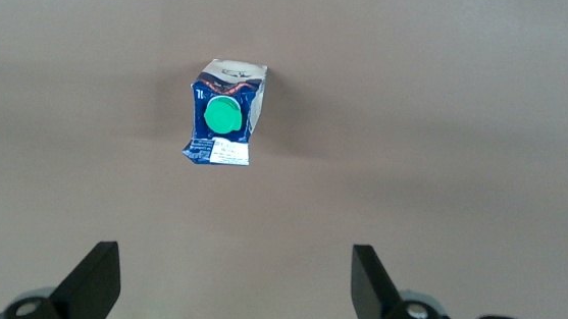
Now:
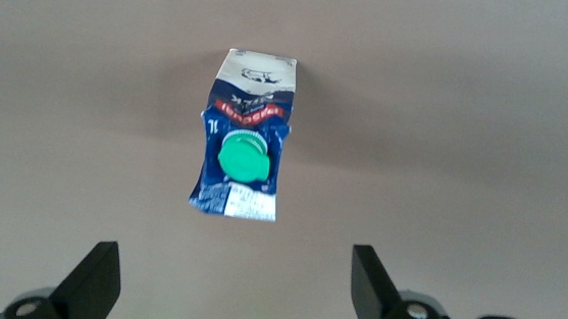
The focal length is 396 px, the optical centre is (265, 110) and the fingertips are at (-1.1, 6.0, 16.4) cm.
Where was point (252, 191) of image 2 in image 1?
[230, 143]
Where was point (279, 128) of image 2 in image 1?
[248, 93]
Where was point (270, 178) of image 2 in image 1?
[243, 130]
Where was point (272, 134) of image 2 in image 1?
[243, 97]
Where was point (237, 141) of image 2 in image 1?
[217, 101]
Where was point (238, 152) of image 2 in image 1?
[218, 110]
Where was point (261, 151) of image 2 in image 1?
[235, 108]
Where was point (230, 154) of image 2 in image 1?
[213, 112]
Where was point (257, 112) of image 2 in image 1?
[233, 88]
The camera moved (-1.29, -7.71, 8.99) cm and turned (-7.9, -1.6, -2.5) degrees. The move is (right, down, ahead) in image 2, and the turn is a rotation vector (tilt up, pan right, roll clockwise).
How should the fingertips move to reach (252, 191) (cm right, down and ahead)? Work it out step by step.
In image 1: (230, 143)
Lens distortion: small
Without the rotation = (230, 143) rotated by (7.9, 1.6, 2.5) degrees = (241, 87)
Parallax in y = 87 − 191 = -104 px
Pixels from centre = 87 − 110 = -23 px
Depth = (focal length × move down − pixels from centre × move ahead) / parallax = (396 × (-7.71) − (-23) × 8.99) / (-104) = (-3053.16 − (-206.77)) / (-104) = -2846.39 / (-104) = 27.4 cm
Right of the camera = (x − centre x) × depth / focal length = (252 − 265) × 27.4 / 396 = -0.9 cm
Down from the camera = (y − centre y) × depth / focal length = (191 − 110) × 27.4 / 396 = 5.6 cm
Offset = (right, down, depth) − fingertips = (-0.9, 5.6, 27.4) − (-1.1, 6.0, 16.4) = (0.2, -0.4, 11.0) cm
Would closing now pinch that exact spot? no
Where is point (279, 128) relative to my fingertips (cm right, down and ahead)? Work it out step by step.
In image 1: (248, 93)
Lens distortion: small
Without the rotation = (248, 93) rotated by (7.9, 1.6, 2.5) degrees = (261, 37)
Parallax in y = 37 − 128 = -91 px
Pixels from centre = 37 − 110 = -73 px
Depth = (focal length × move down − pixels from centre × move ahead) / parallax = (396 × (-7.71) − (-73) × 8.99) / (-91) = (-3053.16 − (-656.27)) / (-91) = -2396.89 / (-91) = 26.3 cm
Right of the camera = (x − centre x) × depth / focal length = (279 − 265) × 26.3 / 396 = 0.9 cm
Down from the camera = (y − centre y) × depth / focal length = (128 − 110) × 26.3 / 396 = 1.2 cm
Offset = (right, down, depth) − fingertips = (0.9, 1.2, 26.3) − (-1.1, 6.0, 16.4) = (2.0, -4.8, 9.9) cm
Would closing now pinch that exact spot? no
